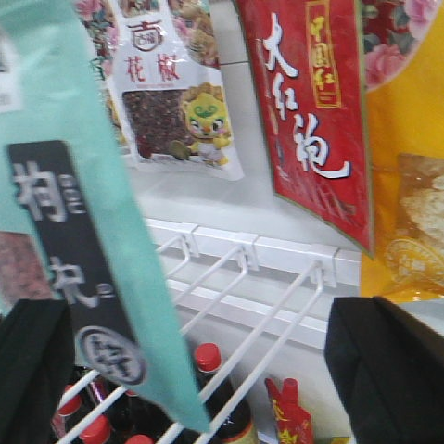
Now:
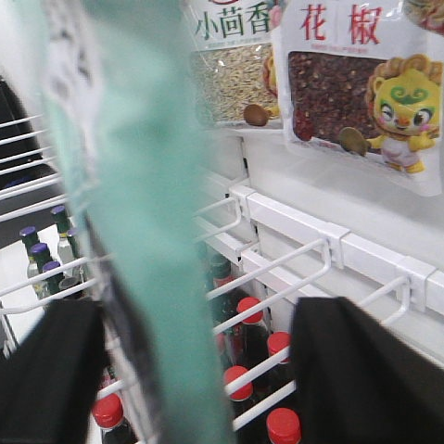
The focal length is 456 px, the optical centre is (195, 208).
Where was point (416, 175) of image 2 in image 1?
[224, 166]
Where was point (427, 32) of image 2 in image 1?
[206, 67]
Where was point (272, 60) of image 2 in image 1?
[112, 101]
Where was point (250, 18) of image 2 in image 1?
[88, 71]
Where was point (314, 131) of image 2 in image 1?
[152, 148]
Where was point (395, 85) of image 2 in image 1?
[195, 105]
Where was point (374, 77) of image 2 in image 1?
[182, 102]
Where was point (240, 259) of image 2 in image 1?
hidden
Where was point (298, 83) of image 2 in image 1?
[134, 115]
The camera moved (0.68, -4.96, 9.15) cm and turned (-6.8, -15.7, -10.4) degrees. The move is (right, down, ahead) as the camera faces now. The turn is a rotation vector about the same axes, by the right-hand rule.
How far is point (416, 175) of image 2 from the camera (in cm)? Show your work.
Match in image 1: (224, 166)
Lens distortion: small
Corrected for the turn = (224, 166) rotated by (6.8, 15.7, 10.4) degrees = (369, 125)
Parallax in y = 125 - 175 = -50 px
Pixels from centre = 125 - 208 = -83 px
Depth = (focal length * move down - pixels from centre * move ahead) / parallax = (456 * (-4.96) - (-83) * 9.15) / (-50) = (-2261.76 - (-759.45)) / (-50) = -1502.31 / (-50) = 30.0 cm
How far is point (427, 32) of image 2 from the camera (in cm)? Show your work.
Match in image 1: (206, 67)
Lens distortion: small
Corrected for the turn = (206, 67) rotated by (6.8, 15.7, 10.4) degrees = (372, 12)
Parallax in x = 372 - 427 = -55 px
Pixels from centre = 372 - 195 = 177 px
Depth = (focal length * move right - pixels from centre * move ahead) / parallax = (456 * 0.68 - 177 * 9.15) / (-55) = (310.08 - 1619.55) / (-55) = -1309.47 / (-55) = 23.8 cm
